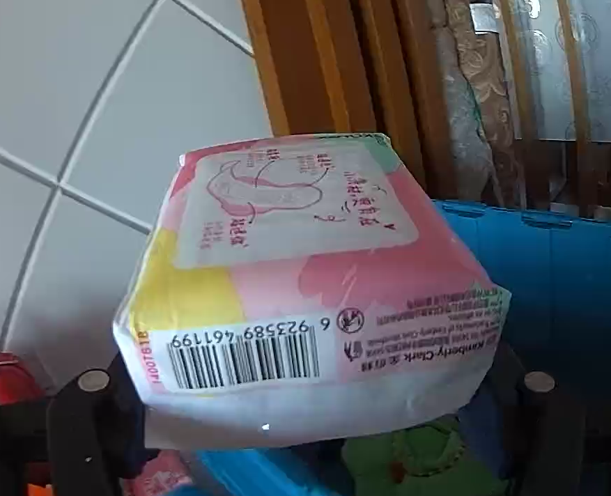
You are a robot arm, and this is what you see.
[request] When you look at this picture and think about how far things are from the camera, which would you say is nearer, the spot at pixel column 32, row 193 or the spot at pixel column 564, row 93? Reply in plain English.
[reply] It's the spot at pixel column 32, row 193.
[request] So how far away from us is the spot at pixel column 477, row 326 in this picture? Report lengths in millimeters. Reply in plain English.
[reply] It's roughly 76 millimetres from the lens.
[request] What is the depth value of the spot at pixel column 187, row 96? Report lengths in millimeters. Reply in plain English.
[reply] It's roughly 768 millimetres from the lens.
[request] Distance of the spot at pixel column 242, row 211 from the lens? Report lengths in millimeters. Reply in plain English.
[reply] Roughly 97 millimetres.
